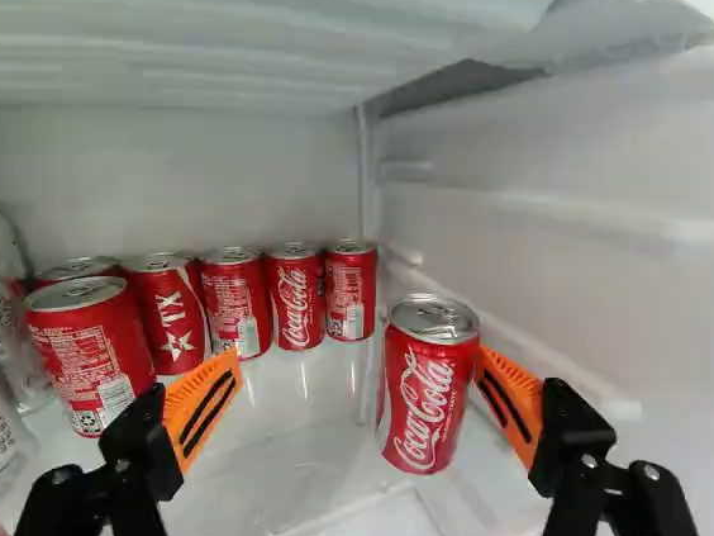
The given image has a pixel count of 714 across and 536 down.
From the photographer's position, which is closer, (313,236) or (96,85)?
(96,85)

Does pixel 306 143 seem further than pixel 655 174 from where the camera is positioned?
Yes

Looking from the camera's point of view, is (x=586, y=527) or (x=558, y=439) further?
(x=558, y=439)

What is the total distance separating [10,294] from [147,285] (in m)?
0.084

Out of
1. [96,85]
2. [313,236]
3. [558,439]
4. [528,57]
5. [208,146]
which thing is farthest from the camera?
[313,236]

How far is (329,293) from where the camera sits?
0.314 metres

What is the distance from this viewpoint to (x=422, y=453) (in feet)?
0.562

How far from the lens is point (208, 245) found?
301mm

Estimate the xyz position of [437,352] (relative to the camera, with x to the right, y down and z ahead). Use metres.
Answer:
(0.040, 0.043, 0.150)

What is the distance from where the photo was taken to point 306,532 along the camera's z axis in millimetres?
300

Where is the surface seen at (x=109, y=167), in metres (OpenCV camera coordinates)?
(-0.206, -0.083, 0.255)

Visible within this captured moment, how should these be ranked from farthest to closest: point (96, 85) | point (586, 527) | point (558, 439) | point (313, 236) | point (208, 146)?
point (313, 236), point (208, 146), point (96, 85), point (558, 439), point (586, 527)

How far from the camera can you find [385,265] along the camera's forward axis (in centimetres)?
33.9

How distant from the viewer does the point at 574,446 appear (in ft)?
0.333

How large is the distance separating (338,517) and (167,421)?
0.980 feet

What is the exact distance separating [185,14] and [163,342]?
243 millimetres

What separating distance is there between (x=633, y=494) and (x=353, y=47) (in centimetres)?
19.1

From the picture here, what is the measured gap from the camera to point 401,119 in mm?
289

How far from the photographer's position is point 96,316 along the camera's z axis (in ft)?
0.611

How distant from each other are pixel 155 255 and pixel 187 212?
0.050 meters

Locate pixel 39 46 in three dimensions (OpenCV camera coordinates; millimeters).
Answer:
(-122, -86, 116)

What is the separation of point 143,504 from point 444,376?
0.131 m

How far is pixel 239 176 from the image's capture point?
11.71 inches
